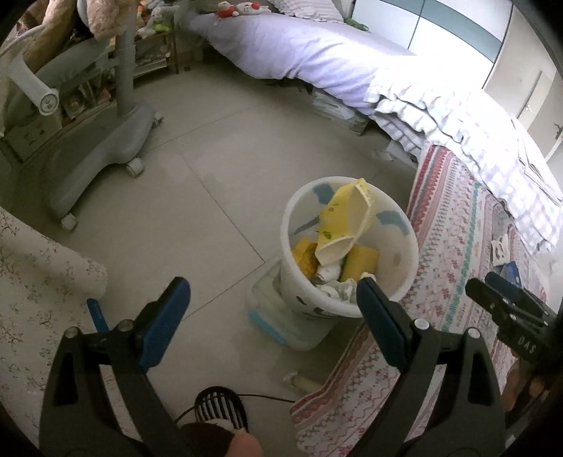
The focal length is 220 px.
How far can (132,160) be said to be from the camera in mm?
584

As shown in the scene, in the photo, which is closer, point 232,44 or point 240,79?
point 232,44

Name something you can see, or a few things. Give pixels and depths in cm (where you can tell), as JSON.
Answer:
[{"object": "grey wheeled stand", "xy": [99, 148], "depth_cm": 52.5}, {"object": "white trash bin", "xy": [398, 281], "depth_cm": 23.2}, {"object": "clear lidded box", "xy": [271, 313]}]

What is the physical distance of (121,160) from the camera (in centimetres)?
56.7

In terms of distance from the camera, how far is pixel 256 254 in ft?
1.760

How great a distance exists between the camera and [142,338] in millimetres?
58

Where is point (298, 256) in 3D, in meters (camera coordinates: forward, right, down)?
(0.283, 0.034, 0.047)

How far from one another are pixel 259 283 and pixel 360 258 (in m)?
0.180

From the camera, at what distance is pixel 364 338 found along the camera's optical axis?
22.5cm

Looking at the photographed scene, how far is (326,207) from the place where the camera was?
0.302 metres

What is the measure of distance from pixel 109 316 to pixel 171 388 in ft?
0.784

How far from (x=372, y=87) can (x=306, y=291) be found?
532mm

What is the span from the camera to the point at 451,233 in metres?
0.255

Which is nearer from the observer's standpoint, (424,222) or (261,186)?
(424,222)

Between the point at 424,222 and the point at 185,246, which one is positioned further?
the point at 185,246

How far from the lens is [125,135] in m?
0.577

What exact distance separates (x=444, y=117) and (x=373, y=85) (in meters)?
0.206

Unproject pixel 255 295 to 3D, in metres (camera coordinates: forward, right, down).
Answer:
(0.366, -0.031, 0.131)
